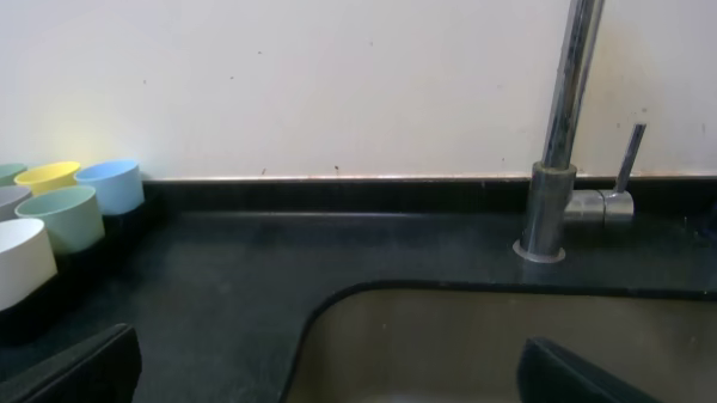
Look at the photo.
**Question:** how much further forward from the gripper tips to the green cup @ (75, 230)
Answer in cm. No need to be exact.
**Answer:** 27

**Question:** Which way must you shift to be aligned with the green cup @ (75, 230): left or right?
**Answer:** left

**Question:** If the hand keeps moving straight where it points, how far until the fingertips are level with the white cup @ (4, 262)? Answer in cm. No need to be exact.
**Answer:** 19

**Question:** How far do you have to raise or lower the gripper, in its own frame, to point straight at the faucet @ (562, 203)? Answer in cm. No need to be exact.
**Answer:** 8 down

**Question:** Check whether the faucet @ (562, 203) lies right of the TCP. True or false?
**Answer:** True

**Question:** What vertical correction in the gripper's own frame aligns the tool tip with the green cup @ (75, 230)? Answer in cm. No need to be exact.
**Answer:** 13 down

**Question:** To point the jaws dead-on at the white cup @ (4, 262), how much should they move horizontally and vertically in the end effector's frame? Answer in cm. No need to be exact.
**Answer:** 28 left, then 11 down

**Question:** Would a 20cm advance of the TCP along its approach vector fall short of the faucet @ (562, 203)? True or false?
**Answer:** True

